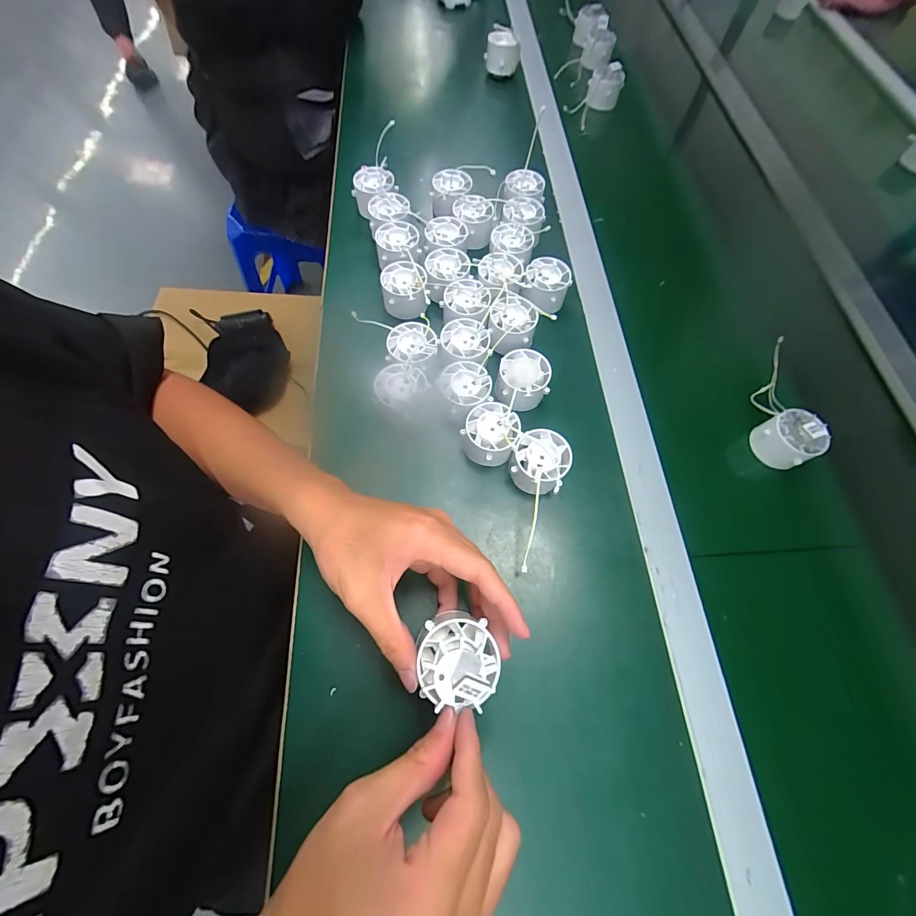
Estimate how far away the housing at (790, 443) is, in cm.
37.7
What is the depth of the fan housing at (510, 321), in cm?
40.7
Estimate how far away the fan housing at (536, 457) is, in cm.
34.9
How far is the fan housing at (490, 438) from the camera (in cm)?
35.4
